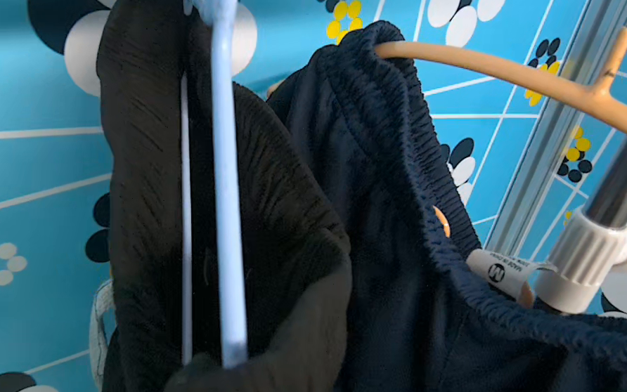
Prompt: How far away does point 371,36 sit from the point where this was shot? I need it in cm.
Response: 25.0 cm

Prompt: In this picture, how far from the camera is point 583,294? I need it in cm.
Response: 26.3 cm

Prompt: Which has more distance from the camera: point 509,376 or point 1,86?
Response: point 1,86

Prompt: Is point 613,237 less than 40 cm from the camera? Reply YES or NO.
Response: YES

